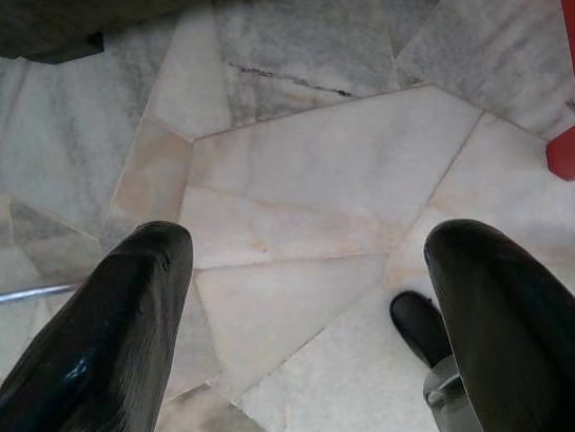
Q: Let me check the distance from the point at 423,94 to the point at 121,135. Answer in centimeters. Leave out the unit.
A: 52.4
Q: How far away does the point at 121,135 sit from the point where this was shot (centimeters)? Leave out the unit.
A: 77.5
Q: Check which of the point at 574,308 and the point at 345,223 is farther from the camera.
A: point at 345,223
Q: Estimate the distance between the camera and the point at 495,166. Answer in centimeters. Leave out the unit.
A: 64.1
